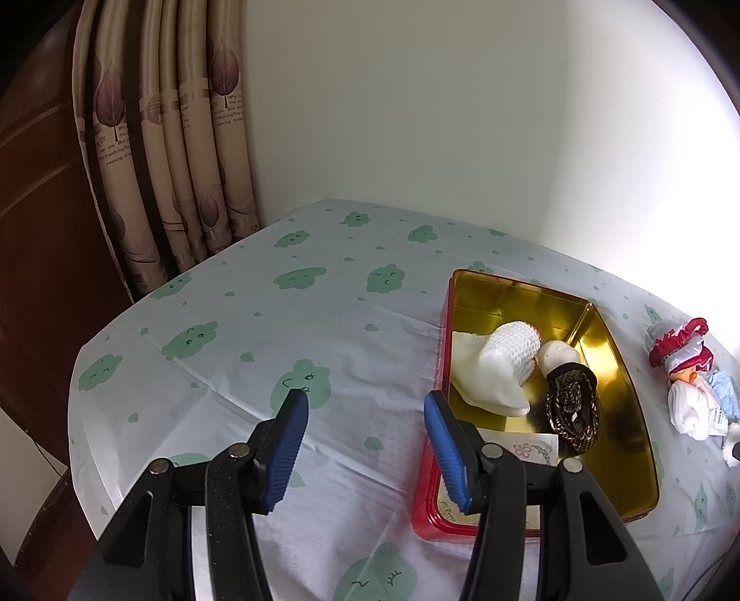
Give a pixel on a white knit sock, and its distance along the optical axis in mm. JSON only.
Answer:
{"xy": [500, 365], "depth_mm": 187}

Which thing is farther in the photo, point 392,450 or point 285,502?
point 392,450

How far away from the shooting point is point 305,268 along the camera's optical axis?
362 mm

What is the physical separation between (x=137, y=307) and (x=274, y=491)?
0.35 meters

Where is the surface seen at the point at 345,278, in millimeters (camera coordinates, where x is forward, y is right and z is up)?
(346, -23, 49)

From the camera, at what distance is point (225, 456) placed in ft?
0.23

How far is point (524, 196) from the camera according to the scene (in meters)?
0.41

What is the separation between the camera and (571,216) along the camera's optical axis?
379 millimetres

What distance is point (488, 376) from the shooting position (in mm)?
185

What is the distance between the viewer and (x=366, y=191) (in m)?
0.56

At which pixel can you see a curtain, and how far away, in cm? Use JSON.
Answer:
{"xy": [176, 153], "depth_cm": 46.7}

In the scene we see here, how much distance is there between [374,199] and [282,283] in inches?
13.07

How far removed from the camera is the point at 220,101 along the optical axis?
470mm

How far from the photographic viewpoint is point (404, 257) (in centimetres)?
39.1

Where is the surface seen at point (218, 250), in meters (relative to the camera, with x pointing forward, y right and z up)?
(0.681, -0.393, 0.183)

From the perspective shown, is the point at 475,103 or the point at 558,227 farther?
the point at 558,227

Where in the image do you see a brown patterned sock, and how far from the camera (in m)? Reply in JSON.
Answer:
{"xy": [573, 407], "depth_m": 0.175}

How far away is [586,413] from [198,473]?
0.831 feet

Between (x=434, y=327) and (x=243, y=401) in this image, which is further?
(x=434, y=327)

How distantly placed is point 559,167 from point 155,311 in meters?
0.63
